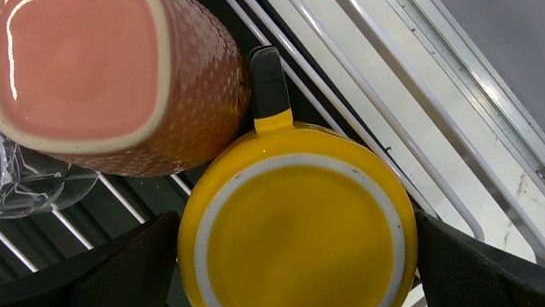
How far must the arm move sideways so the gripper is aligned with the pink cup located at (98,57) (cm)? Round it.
From here, 5 cm to the left.
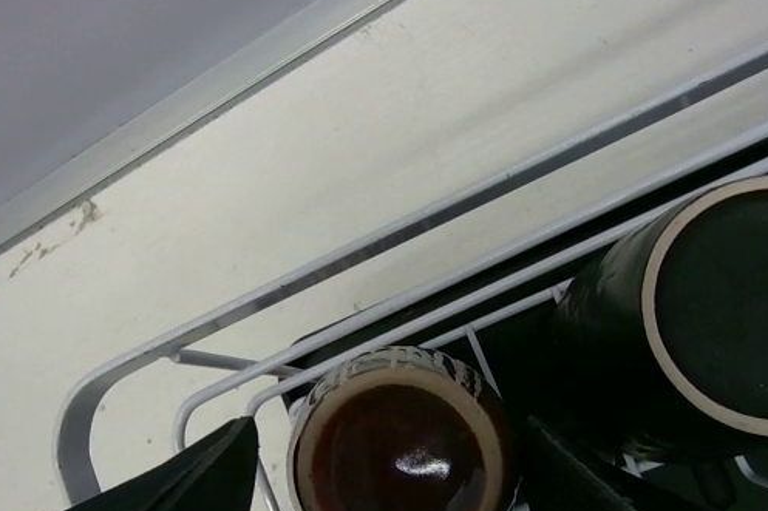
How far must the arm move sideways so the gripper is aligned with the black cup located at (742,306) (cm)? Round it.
From here, 7 cm to the right.
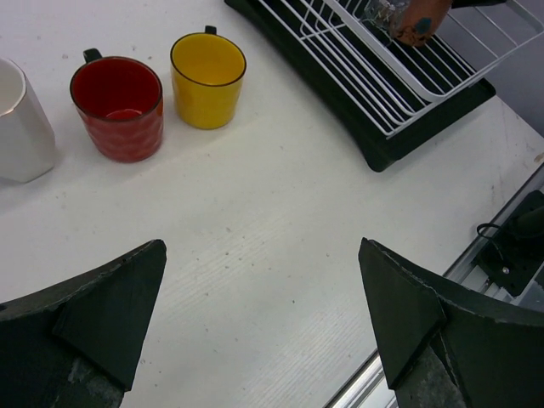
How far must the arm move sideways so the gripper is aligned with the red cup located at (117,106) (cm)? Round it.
From here, 18 cm to the left.
